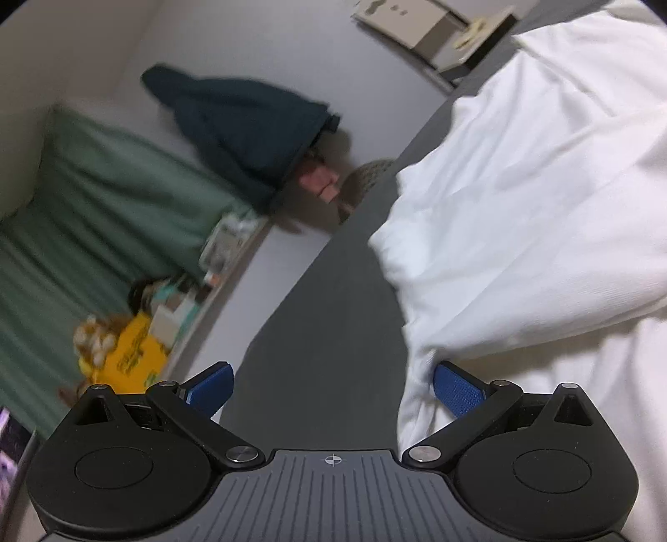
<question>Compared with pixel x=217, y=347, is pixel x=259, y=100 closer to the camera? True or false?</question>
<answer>False</answer>
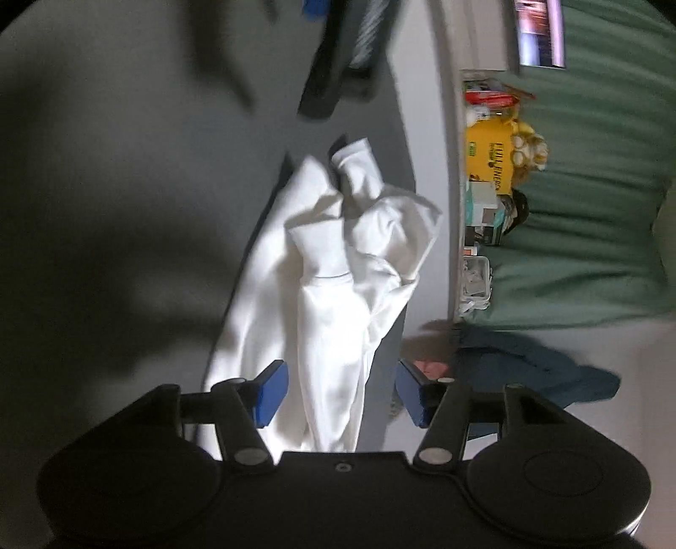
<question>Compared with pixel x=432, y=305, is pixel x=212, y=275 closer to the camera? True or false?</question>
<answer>True</answer>
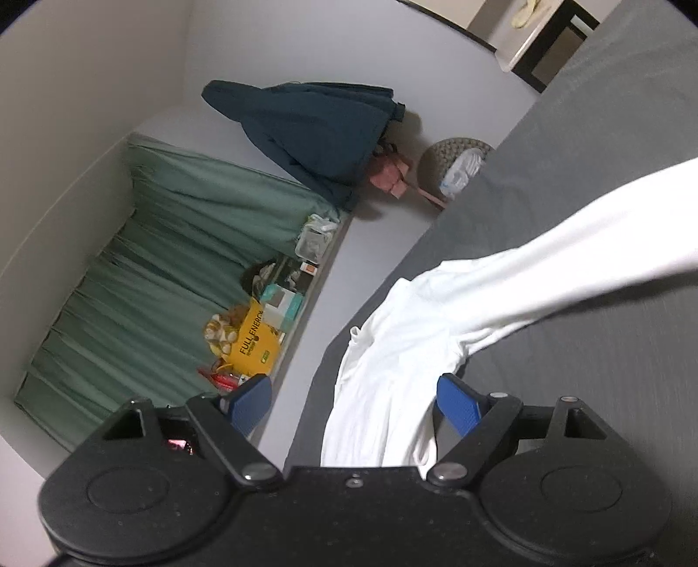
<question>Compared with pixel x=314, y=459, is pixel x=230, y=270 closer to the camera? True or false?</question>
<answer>False</answer>
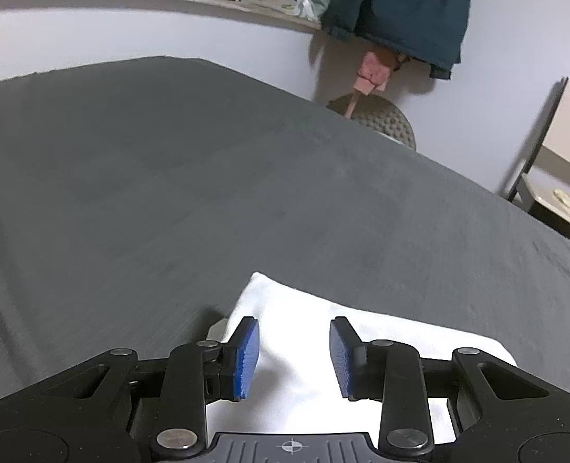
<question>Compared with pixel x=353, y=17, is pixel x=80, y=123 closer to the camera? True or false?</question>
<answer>True</answer>
